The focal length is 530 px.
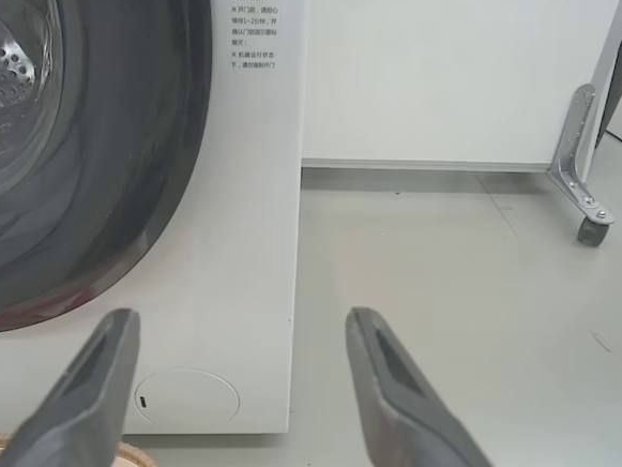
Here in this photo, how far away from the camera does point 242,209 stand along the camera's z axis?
0.41 meters

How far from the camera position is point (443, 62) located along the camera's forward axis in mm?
967

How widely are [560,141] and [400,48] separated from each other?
0.37m

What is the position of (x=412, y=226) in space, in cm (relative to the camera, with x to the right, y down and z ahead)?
(19.2, -1.1, 104.5)

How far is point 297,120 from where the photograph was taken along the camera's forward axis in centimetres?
38.2

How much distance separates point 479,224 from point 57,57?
2.824 ft

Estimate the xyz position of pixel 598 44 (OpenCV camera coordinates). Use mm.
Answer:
(484, -315, 981)

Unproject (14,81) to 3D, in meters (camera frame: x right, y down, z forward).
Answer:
(-0.227, -0.116, 0.401)

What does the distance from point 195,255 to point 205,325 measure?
75 millimetres

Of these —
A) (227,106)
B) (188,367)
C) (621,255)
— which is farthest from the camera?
(621,255)

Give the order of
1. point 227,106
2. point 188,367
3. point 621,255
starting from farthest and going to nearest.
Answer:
point 621,255
point 188,367
point 227,106

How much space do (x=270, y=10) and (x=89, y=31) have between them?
0.11 meters

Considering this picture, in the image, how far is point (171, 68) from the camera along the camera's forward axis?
33.7cm

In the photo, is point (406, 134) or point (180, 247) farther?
point (406, 134)

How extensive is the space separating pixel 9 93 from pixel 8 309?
0.554ft

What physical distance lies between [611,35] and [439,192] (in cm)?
39.0

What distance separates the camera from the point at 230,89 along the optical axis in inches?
14.33

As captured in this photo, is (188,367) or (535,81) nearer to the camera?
(188,367)

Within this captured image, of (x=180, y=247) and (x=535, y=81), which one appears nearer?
(x=180, y=247)

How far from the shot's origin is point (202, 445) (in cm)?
59.1

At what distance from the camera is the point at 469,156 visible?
1063mm

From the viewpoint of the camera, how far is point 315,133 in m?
1.01

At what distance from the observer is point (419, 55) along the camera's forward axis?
37.64 inches
